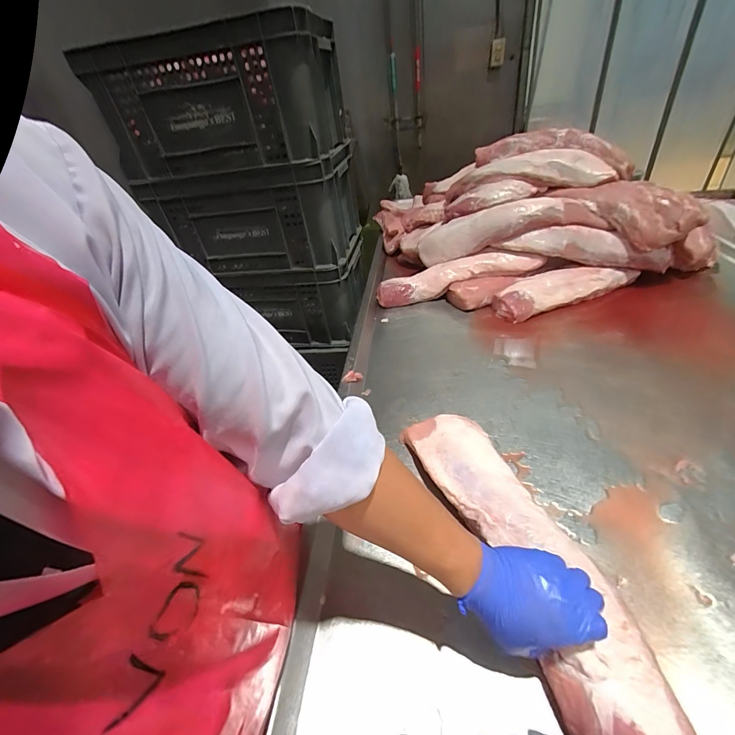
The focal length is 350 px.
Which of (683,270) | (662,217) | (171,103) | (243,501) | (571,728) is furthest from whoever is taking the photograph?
(683,270)

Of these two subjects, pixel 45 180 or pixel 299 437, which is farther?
pixel 299 437

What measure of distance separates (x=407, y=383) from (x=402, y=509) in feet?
1.56

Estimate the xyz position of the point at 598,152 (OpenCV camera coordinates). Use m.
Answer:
(0.680, -0.633, 1.040)

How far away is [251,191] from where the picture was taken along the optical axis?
0.83 metres

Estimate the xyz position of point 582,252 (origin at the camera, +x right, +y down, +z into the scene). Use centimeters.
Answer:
(58.8, -31.7, 97.2)

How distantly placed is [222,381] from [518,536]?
16.19 inches

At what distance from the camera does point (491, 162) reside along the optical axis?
108.5 centimetres

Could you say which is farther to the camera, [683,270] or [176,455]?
[683,270]

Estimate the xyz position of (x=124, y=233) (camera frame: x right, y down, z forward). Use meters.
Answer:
(-0.153, -0.084, 0.220)

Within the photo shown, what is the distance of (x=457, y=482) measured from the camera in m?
0.54

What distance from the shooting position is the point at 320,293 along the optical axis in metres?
0.97

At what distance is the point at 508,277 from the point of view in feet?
3.37

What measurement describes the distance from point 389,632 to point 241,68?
3.171 ft

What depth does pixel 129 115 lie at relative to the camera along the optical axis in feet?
2.44

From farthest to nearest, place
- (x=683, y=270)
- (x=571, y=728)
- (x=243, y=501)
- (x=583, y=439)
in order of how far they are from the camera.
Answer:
(x=683, y=270), (x=583, y=439), (x=571, y=728), (x=243, y=501)

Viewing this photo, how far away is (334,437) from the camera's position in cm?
30.5

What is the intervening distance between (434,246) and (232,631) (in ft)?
3.35

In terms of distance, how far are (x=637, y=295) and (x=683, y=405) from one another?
0.46 m

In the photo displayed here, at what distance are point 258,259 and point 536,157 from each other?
0.84 meters

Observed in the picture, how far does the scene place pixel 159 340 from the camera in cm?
23.8

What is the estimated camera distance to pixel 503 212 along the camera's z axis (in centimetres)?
99.0

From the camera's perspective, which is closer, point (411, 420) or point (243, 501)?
point (243, 501)
